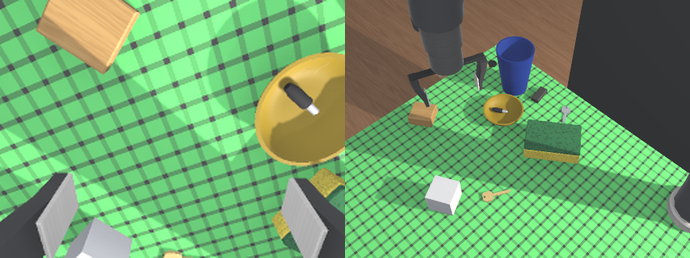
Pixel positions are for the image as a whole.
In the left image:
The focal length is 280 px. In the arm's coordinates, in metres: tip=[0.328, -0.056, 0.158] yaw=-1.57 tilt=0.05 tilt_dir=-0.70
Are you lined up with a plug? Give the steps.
Plug: at (299, 97)
Going straight down, the gripper lands at: (175, 112)
Offset right in the image ~ 0.091 m
Offset up in the image ~ 0.017 m
Image right, in the arm's axes = (cos(yaw), sin(yaw)) = (cos(-1.57), sin(-1.57)) = (0.001, -1.000)
Image up, in the arm's axes = (-sin(yaw), cos(yaw)) = (1.000, 0.001)
Move = offset right * image right + offset up * image up = 0.091 * (0.001, -1.000) + 0.017 * (1.000, 0.001) = (0.017, -0.091) m
New position = tip + move = (0.328, -0.056) + (0.017, -0.091) = (0.345, -0.147) m
Distance to move = sqrt(0.017**2 + (-0.091)**2) = 0.093 m
Lined up (within 0.02 m)? 0.093 >= 0.02, so no
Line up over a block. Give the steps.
Block: at (87, 18)
Going straight down, the gripper lands at: (175, 112)
Offset right in the image ~ -0.056 m
Offset up in the image ~ 0.067 m
Image right, in the arm's axes = (cos(yaw), sin(yaw)) = (cos(-1.57), sin(-1.57)) = (0.001, -1.000)
Image up, in the arm's axes = (-sin(yaw), cos(yaw)) = (1.000, 0.001)
Move = offset right * image right + offset up * image up = -0.056 * (0.001, -1.000) + 0.067 * (1.000, 0.001) = (0.067, 0.056) m
New position = tip + move = (0.328, -0.056) + (0.067, 0.056) = (0.395, 0.000) m
Distance to move = sqrt(0.067**2 + 0.056**2) = 0.087 m
Lined up already (within 0.02 m)? 0.087 >= 0.02, so no
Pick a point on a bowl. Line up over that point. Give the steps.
Bowl: at (333, 100)
Going straight down, the gripper lands at: (175, 112)
Offset right in the image ~ 0.123 m
Offset up in the image ~ 0.013 m
Image right, in the arm's axes = (cos(yaw), sin(yaw)) = (cos(-1.57), sin(-1.57)) = (0.001, -1.000)
Image up, in the arm's axes = (-sin(yaw), cos(yaw)) = (1.000, 0.001)
Move = offset right * image right + offset up * image up = 0.123 * (0.001, -1.000) + 0.013 * (1.000, 0.001) = (0.013, -0.123) m
New position = tip + move = (0.328, -0.056) + (0.013, -0.123) = (0.341, -0.179) m
Distance to move = sqrt(0.013**2 + (-0.123)**2) = 0.124 m
Lined up already (within 0.02 m)? 0.124 >= 0.02, so no
